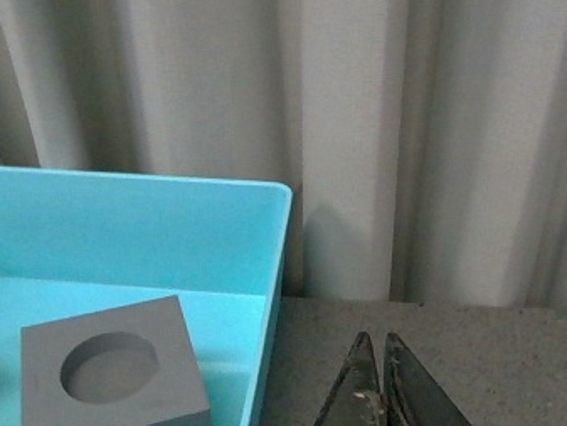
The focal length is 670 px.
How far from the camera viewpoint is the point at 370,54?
1.327ft

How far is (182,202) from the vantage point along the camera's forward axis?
1.594 feet

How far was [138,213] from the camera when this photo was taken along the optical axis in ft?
1.62

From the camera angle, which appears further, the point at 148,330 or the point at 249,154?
the point at 249,154

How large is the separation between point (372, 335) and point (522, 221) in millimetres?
136

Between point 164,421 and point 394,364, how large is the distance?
0.864 ft

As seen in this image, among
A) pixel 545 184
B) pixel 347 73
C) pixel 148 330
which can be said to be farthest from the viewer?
pixel 545 184

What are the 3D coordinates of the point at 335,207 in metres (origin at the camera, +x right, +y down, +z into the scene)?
(0.038, -0.004, 0.485)

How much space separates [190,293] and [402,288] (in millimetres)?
173

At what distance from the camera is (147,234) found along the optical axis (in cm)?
50.4

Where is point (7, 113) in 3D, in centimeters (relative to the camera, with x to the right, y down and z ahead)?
(-20.1, -7.3, 49.2)

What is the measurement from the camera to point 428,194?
52.2 cm

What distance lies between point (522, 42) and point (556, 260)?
0.21 metres

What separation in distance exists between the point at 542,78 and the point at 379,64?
0.10 metres

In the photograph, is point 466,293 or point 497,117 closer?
point 497,117

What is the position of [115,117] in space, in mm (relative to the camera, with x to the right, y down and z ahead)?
(-127, -73, 510)

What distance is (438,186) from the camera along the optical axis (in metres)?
0.51

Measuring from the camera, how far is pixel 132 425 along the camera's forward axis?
32.6 cm

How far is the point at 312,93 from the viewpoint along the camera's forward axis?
443 millimetres

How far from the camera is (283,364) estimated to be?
0.47 metres

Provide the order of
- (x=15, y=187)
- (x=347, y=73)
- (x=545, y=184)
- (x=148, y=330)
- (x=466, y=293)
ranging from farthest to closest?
(x=466, y=293) → (x=15, y=187) → (x=545, y=184) → (x=347, y=73) → (x=148, y=330)

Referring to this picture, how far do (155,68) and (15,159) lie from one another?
0.15 m

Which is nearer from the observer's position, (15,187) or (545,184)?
(545,184)
